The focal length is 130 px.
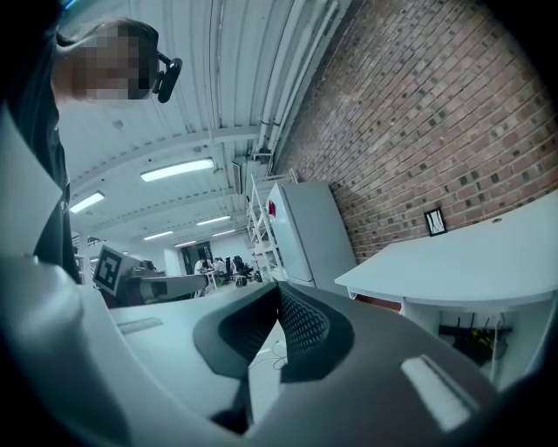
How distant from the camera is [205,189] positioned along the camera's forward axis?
2984 millimetres

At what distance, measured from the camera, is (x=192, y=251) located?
4600 mm

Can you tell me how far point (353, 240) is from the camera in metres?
1.199

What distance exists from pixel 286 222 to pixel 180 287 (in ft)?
3.150

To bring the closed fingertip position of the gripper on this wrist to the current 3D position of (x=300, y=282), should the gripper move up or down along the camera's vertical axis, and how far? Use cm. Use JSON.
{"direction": "down", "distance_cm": 52.1}

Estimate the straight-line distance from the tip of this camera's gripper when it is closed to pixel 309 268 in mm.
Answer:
983

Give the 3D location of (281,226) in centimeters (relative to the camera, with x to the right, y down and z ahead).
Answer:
(1.6, 7.6, 121.3)

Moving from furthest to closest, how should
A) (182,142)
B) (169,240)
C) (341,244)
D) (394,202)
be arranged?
1. (169,240)
2. (182,142)
3. (341,244)
4. (394,202)

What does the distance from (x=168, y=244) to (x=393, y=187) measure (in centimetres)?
669.3

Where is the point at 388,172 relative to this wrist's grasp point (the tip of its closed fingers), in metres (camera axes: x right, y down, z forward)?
(0.772, -0.376, 0.637)

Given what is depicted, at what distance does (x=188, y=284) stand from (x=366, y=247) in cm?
131.0

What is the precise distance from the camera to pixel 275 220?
132.0 centimetres

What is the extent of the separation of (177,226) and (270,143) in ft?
13.568

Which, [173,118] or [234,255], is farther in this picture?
[234,255]

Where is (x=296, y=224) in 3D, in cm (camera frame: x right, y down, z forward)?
(13.3, 5.2, 105.6)

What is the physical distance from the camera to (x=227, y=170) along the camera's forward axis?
2.654 metres

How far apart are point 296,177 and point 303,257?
1.276 metres

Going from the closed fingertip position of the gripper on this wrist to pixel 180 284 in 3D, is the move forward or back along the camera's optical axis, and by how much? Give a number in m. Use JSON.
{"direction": "forward", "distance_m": 0.051}

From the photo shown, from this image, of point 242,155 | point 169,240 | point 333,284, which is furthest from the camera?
point 169,240

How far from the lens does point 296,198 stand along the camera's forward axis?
112.5 centimetres

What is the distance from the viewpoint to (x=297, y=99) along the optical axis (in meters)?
1.268

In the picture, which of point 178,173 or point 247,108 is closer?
point 247,108

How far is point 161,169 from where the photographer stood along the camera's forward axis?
1.448 m

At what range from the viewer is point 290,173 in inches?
72.79

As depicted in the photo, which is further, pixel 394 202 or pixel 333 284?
pixel 333 284

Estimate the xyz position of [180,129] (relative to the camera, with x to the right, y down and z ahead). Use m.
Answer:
(-1.400, -1.249, 1.382)

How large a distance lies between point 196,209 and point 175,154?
206.5 centimetres
